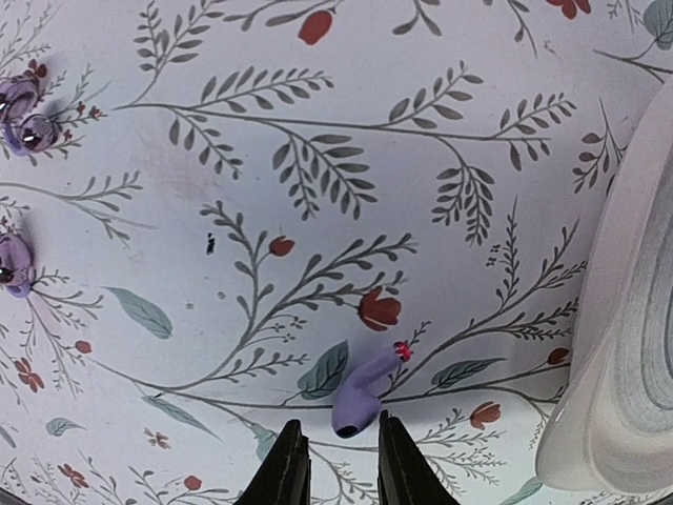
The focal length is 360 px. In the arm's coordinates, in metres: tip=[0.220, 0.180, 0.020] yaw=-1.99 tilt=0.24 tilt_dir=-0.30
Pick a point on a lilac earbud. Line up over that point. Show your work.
Lilac earbud: at (355, 407)
Spot straight below the gripper: (343, 420)
Offset right in the picture: about 0.004 m
Offset up in the picture: about 0.003 m
Picture right, in the arm's axes = (cos(yaw), sin(yaw)) = (cos(-1.99), sin(-1.99)) = (-0.407, -0.913)
Picture up, in the arm's axes = (-sin(yaw), cos(yaw)) = (0.913, -0.407)
Move = offset right * picture right + offset up * picture up = 0.004 * (-0.407, -0.913) + 0.003 * (0.913, -0.407) = (0.001, -0.005) m
Goal = tip + move = (0.220, 0.180) + (0.001, -0.005) = (0.221, 0.175) m
Distance to move = sqrt(0.001^2 + (-0.005)^2) = 0.005 m
Lined up before moving (within 0.02 m)? 0.005 < 0.02, so yes
